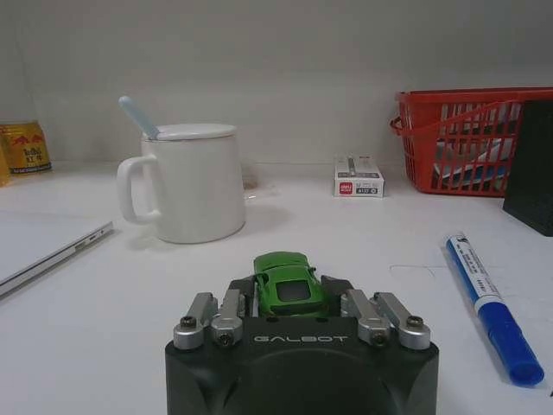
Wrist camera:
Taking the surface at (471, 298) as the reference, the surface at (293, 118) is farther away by 37.0cm.
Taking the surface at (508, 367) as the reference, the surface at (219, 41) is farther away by 41.7cm.
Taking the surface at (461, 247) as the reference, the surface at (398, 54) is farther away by 26.5cm.
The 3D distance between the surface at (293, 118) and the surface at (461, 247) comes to 39.6cm.
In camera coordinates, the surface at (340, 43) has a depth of 52.0cm.
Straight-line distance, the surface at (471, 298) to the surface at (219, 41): 53.5cm.
